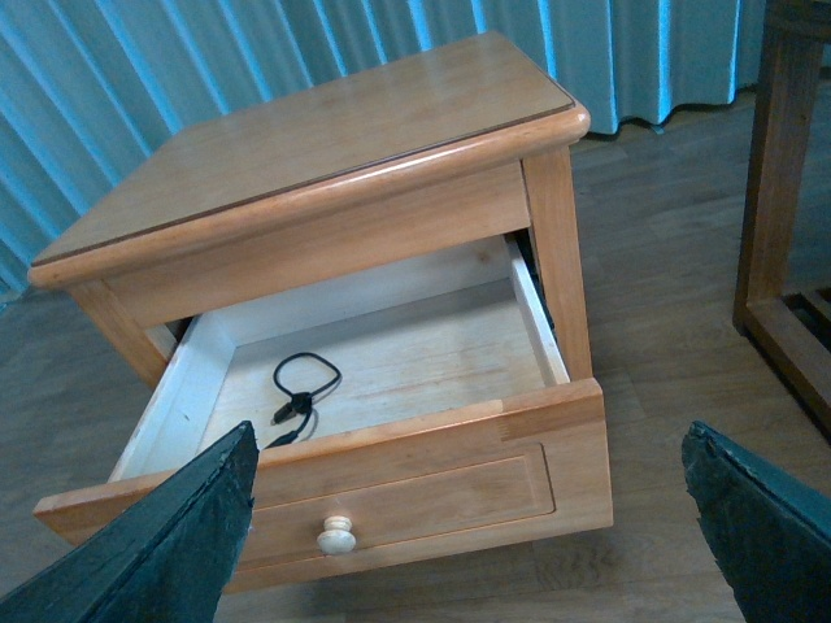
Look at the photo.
Q: Would a 4.1 centimeters slot accommodate the round knob at column 335, row 532 widthwise? (yes/no)
A: Yes.
